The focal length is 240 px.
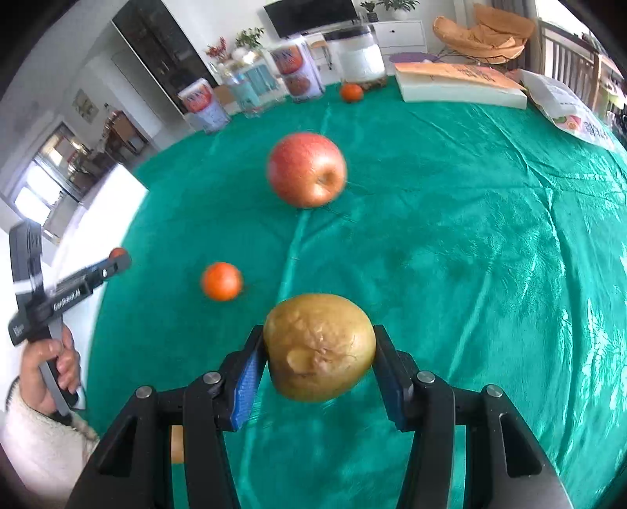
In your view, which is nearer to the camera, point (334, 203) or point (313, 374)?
point (313, 374)

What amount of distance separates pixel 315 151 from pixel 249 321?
14.3cm

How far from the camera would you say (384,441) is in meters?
0.12

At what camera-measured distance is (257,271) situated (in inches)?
7.95

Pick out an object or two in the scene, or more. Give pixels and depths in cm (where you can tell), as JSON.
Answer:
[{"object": "red apple", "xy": [307, 174], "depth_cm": 18.1}, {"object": "small orange", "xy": [221, 281], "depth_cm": 18.0}, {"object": "yellowish fruit", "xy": [177, 444]}, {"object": "bag", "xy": [568, 109]}, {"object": "yellow-brown pear", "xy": [319, 352], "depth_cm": 8.3}, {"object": "flat white box", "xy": [458, 84], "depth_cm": 21.5}]

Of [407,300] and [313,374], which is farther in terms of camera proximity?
[407,300]

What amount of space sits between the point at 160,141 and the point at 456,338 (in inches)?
153.24

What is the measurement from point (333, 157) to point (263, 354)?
15.8 centimetres

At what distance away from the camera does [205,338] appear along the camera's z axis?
19.0cm

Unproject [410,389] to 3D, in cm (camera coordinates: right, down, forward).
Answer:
(3.1, 4.1, 7.0)

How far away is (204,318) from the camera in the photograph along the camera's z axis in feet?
0.66

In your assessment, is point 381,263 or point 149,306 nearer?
point 381,263

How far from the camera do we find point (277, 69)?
301mm

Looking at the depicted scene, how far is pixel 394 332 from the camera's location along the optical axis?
0.14 metres

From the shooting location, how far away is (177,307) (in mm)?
218

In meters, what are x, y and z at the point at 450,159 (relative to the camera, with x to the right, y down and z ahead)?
(0.130, -0.107, 0.191)

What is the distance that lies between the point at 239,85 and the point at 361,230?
1.196ft

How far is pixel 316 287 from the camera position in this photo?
17.6cm
